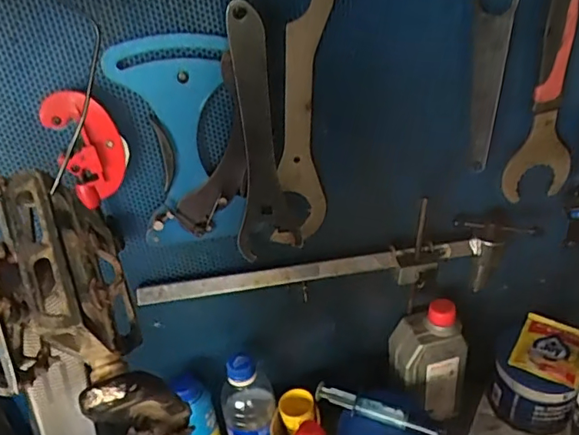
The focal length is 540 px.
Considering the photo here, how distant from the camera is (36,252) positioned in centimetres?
23.2

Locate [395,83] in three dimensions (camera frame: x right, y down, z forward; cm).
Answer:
(10.2, -12.9, 52.0)

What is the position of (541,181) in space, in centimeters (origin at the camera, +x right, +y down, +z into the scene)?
(27.5, -3.9, 58.2)

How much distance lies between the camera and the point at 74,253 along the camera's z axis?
272 millimetres

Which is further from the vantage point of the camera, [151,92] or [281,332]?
[281,332]

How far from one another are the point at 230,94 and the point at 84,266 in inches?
10.07

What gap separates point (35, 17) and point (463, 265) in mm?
479

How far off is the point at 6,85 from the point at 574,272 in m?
0.65

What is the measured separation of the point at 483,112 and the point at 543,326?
31.9 centimetres

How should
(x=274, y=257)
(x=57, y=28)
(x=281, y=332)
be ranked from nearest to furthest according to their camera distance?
1. (x=57, y=28)
2. (x=274, y=257)
3. (x=281, y=332)

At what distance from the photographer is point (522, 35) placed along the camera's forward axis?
1.566 feet

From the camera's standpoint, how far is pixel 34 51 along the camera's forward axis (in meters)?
0.45

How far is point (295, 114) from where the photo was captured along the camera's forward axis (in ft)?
1.65

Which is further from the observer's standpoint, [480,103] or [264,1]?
[480,103]

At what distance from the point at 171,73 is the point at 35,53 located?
0.11 meters

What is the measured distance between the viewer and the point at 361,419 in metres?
0.60

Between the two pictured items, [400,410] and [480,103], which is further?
[400,410]

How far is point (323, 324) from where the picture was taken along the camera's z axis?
0.64 m

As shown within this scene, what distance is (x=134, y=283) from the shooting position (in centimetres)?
56.3

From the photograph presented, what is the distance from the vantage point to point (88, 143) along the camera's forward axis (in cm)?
45.4

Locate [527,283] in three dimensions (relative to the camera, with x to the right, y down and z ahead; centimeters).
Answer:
(29.8, 8.3, 66.9)

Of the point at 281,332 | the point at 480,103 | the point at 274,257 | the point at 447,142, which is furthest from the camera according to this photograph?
the point at 447,142

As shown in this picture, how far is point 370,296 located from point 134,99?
32.9 cm
